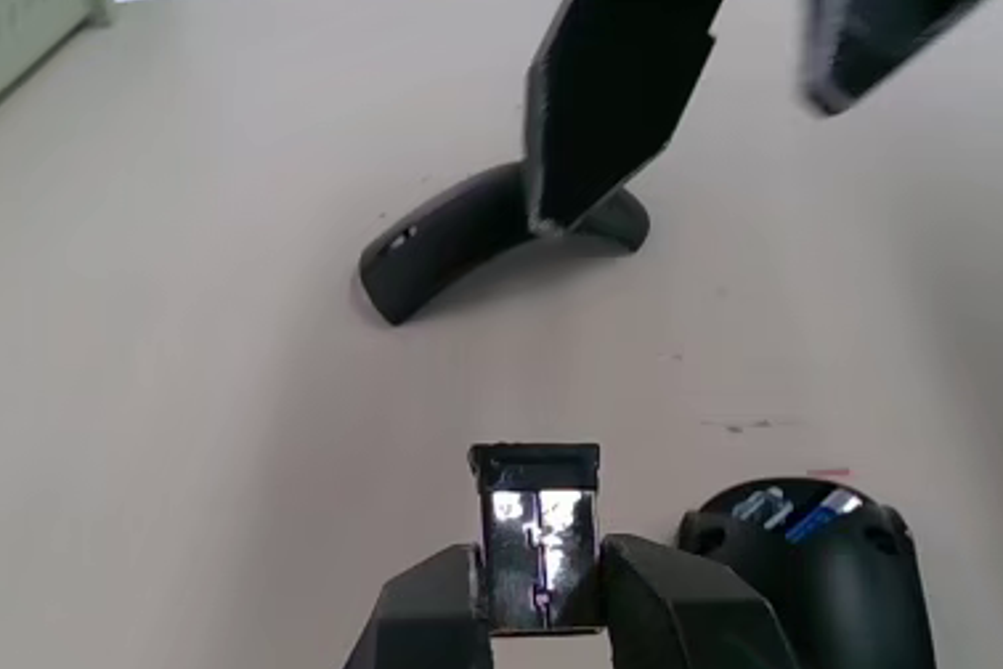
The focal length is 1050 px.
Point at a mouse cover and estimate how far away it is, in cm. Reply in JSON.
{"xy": [486, 237], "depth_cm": 37.6}
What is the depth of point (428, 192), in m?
0.43
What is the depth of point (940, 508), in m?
0.27
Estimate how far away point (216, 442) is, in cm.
35.2
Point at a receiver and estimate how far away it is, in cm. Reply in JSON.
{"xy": [539, 529], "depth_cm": 9.8}
